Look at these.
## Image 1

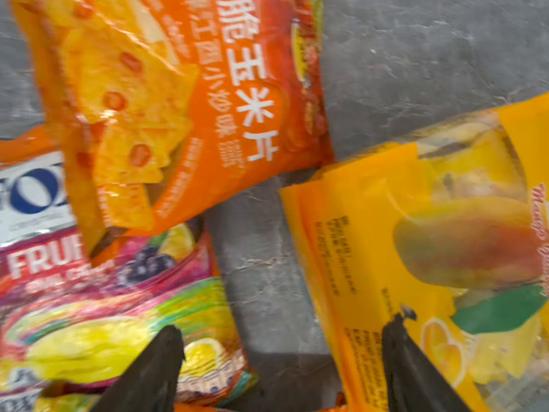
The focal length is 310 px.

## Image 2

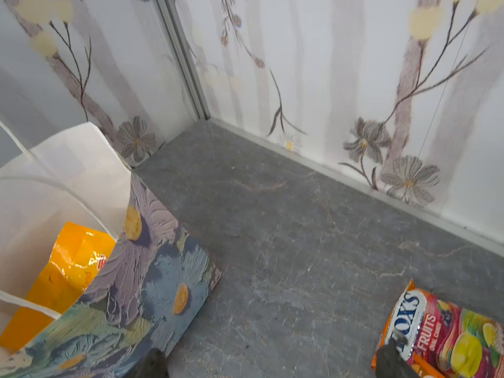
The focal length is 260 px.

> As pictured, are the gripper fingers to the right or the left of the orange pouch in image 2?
left
